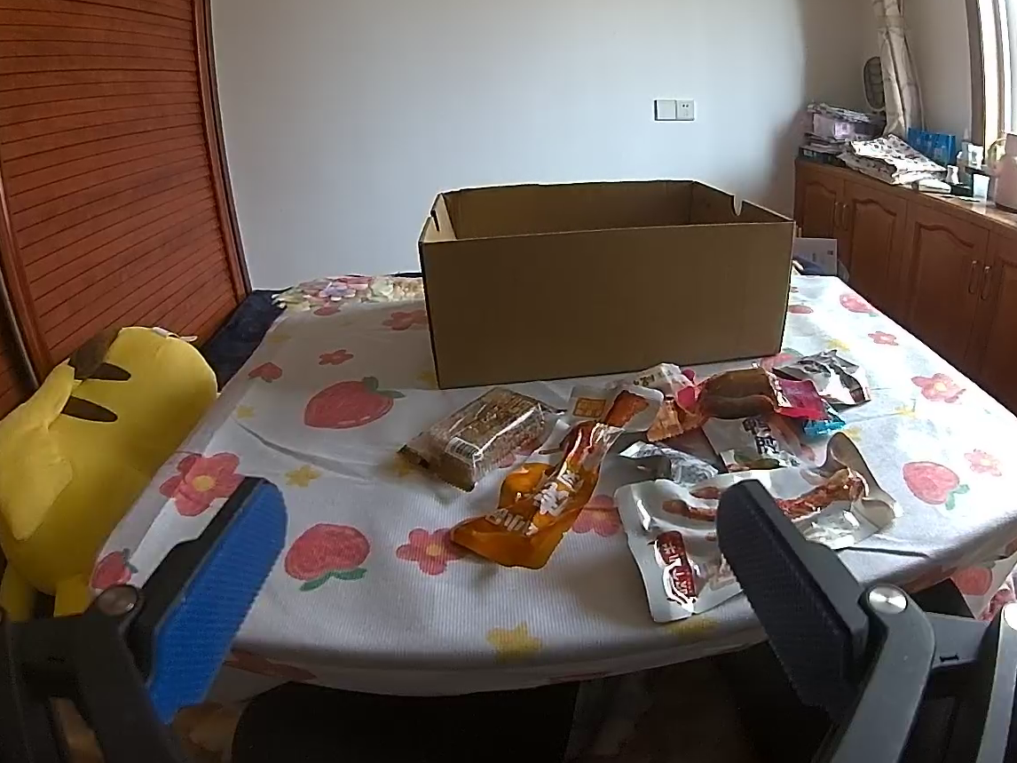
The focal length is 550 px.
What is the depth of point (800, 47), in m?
1.875
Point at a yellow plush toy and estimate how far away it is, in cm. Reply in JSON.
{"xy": [82, 451], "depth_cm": 48.5}
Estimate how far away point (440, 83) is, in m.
1.966
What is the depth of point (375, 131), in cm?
203.9
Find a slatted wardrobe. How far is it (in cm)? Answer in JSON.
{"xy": [65, 96], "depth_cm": 59.0}
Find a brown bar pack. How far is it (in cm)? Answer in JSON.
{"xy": [482, 438], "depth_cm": 34.0}
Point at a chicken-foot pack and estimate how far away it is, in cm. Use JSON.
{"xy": [801, 504], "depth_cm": 25.9}
